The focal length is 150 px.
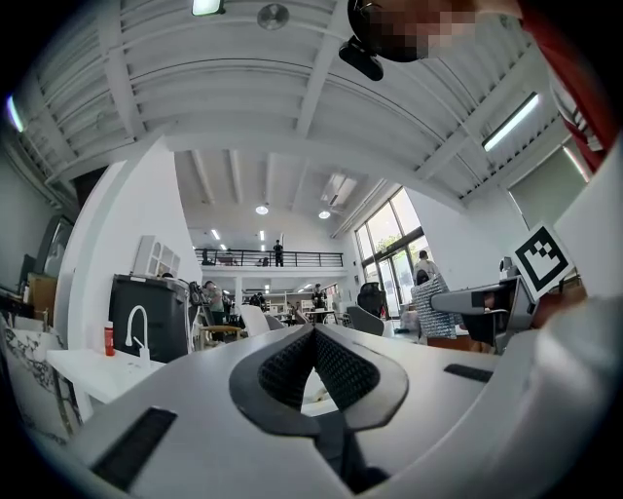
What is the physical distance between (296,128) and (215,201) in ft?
22.34

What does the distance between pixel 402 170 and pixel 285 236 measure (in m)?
5.72

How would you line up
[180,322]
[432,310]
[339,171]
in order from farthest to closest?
[339,171], [180,322], [432,310]

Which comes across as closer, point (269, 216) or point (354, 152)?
point (354, 152)

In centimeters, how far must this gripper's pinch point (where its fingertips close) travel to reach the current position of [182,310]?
138.8

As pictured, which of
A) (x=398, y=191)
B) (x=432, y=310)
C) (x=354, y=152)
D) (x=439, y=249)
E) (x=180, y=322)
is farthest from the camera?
(x=398, y=191)

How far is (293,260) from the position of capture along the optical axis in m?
6.69

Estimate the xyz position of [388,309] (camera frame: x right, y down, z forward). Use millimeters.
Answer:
(2894, 2091, 4801)

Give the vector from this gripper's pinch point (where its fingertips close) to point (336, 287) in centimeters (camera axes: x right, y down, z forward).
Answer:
(134.3, 170.3, 711.4)

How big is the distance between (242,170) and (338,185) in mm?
3758

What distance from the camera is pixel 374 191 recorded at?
15.250 feet

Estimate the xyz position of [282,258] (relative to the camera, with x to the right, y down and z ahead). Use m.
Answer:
(-1.207, 0.303, 6.604)

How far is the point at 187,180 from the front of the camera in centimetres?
480.2

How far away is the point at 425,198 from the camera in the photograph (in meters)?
3.19

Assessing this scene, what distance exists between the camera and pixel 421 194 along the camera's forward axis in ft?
10.89

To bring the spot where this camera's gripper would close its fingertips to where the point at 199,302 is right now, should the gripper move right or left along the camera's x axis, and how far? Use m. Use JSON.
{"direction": "left", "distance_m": 1.487}

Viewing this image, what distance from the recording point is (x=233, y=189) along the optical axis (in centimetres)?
584.7

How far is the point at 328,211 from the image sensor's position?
657.0 cm

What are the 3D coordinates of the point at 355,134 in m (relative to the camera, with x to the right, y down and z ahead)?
(0.520, -1.326, 1.355)

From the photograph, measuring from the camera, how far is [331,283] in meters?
7.29

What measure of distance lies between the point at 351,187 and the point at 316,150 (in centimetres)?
437.4

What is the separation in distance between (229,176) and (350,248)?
613.4 centimetres

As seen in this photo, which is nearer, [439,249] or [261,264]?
[439,249]

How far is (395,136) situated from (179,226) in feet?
13.49

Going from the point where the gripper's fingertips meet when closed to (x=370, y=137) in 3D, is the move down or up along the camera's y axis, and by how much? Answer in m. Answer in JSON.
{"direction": "up", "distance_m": 1.381}

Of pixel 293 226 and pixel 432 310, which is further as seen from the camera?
pixel 293 226

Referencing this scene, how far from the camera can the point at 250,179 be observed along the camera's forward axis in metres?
5.56
